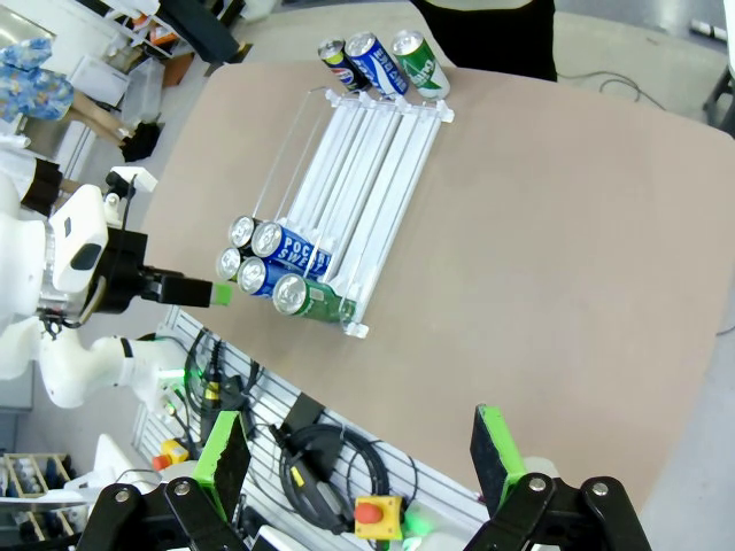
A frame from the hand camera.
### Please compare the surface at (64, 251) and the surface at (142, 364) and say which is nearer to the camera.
surface at (64, 251)

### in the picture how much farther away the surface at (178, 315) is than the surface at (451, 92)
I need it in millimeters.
424

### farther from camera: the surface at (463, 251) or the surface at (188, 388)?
surface at (188, 388)

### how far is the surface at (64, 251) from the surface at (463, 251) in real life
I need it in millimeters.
483

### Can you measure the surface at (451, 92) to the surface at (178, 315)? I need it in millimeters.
871

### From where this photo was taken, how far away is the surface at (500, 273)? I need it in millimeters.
543

